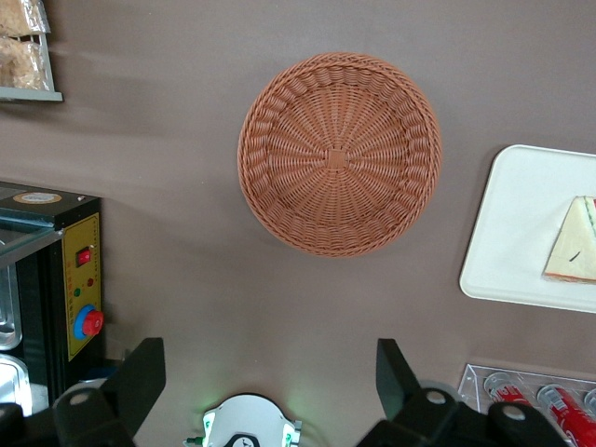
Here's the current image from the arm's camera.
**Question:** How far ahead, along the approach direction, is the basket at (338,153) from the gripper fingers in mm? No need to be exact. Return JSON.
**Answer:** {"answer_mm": 415}

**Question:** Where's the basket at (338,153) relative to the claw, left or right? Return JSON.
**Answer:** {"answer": "right"}

